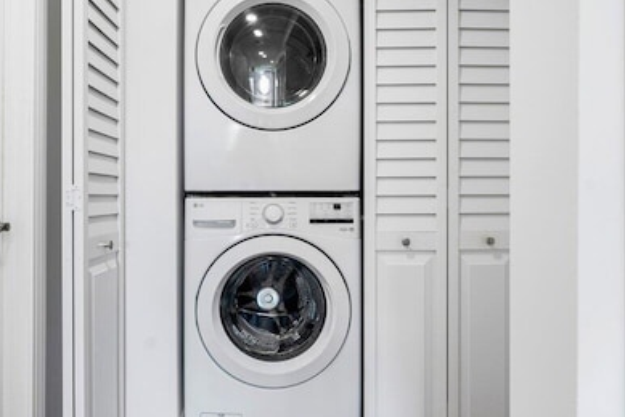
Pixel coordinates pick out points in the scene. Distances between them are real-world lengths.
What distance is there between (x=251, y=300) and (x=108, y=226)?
631 mm

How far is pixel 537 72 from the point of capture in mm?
767

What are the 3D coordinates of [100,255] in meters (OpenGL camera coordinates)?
(-0.70, -0.15, -1.83)

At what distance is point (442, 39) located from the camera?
2077 millimetres

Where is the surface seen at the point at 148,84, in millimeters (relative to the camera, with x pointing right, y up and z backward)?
(-620, 471, -2094)

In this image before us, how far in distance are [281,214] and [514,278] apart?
4.44 feet

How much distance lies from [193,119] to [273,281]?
704 mm

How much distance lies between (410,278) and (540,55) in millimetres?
1433

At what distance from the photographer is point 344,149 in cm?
215

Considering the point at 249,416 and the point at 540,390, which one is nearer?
the point at 540,390

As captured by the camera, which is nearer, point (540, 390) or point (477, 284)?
point (540, 390)

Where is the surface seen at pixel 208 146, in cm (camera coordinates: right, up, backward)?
(-40, 24, -214)

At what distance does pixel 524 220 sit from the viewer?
81 centimetres

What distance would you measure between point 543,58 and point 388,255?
1.41 m

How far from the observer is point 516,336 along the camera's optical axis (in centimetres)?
83

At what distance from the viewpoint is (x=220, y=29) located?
6.97 ft

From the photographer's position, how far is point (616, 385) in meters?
0.66

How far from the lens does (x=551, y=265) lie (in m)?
0.73

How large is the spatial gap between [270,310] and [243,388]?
12.3 inches

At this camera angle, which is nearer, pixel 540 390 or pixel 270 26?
pixel 540 390

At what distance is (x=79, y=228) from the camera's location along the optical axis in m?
1.63
